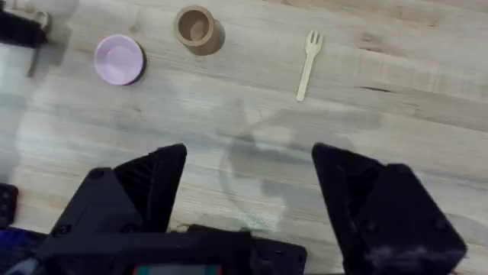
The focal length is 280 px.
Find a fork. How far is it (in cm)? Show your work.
Position in the image: (314, 41)
Endpoints: (302, 100), (316, 31)
Apparent size = sqrt((316 - 302)^2 + (100 - 31)^2) = 70 px
Physical size: about 11.1 cm
Distance = focal length * physical size / apparent size = 280 * 11.1 / 70 = 44.4 cm
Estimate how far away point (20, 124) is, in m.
0.465
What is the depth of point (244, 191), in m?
0.462
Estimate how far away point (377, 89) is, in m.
0.447
